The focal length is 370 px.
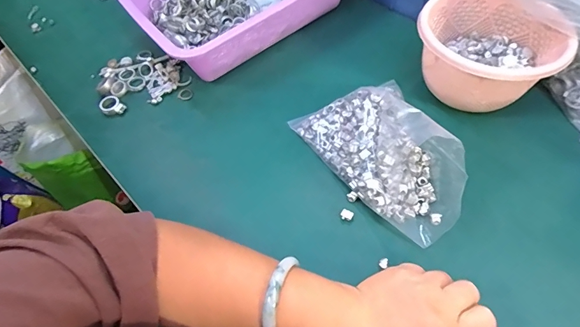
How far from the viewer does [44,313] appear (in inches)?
8.19

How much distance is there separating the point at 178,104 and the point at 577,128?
1.559 feet

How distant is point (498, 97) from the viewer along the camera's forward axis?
0.40m

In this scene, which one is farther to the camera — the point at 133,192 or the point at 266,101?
the point at 266,101

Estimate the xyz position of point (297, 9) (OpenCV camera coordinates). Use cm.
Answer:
(1.0, -20.4, 48.0)

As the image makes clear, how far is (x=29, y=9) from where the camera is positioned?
608 millimetres

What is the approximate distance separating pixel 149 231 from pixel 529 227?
1.161ft

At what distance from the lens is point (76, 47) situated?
56.2cm

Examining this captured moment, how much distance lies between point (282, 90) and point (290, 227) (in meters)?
0.18

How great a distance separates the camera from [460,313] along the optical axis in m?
0.28

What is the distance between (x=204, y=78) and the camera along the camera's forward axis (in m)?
0.47

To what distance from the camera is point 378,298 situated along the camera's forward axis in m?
0.29

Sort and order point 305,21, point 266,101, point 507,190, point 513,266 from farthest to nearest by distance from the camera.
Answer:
1. point 305,21
2. point 266,101
3. point 507,190
4. point 513,266

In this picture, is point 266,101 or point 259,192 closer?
point 259,192

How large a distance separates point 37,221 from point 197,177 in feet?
0.62

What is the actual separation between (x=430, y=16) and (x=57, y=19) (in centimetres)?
57.9

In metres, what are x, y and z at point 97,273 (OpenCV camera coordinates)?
(-0.130, 0.074, 0.246)

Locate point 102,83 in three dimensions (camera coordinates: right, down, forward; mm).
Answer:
(-254, -109, 488)

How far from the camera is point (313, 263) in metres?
0.38

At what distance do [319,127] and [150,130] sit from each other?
0.21 m

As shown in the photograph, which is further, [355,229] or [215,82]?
[215,82]

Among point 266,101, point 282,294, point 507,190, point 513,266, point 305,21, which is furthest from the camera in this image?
point 305,21

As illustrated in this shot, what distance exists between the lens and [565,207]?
370mm
